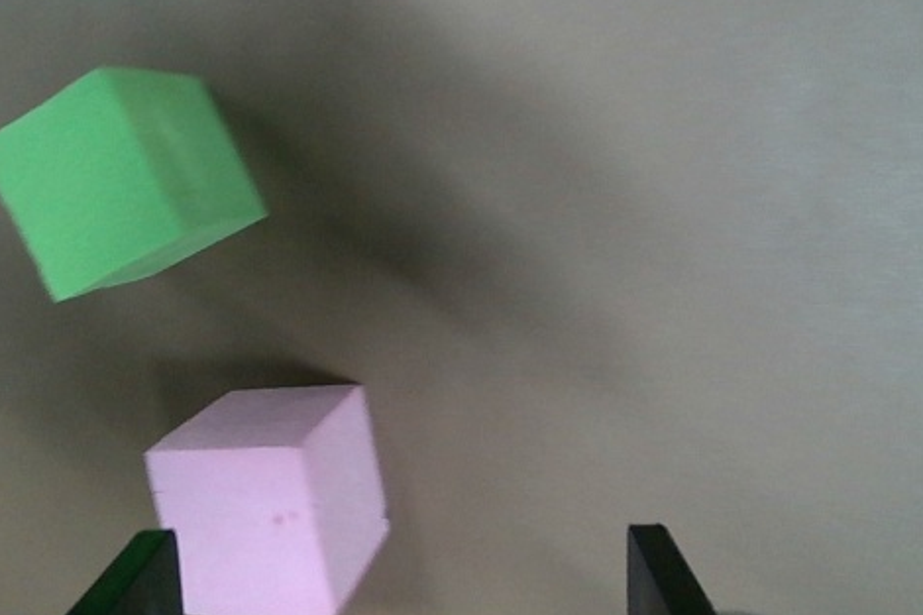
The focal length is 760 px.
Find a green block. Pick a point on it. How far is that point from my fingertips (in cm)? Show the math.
Where the fingertips would meet: pixel (406, 537), depth ≈ 16.4 cm
Green block: pixel (118, 179), depth ≈ 22.6 cm
Ahead = object depth - fingertip depth = 22.6 - 16.4 = 6.2 cm
Right of the fingertips ≈ -9.0 cm
Down from the fingertips ≈ -8.4 cm
Total distance = √(ahead² + right² + down²) = √(6.2² + (-9.0)² + (-8.4)²) = 13.8 cm
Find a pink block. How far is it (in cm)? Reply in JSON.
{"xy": [270, 502], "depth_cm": 24.5}
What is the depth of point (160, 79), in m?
0.255
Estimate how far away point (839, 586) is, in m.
0.270
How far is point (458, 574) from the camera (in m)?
0.306
